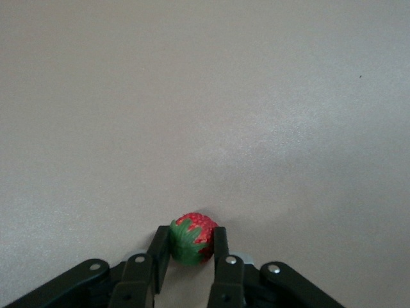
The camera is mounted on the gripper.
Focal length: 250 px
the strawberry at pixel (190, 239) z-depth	14.4 centimetres
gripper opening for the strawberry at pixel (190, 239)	2.7 centimetres
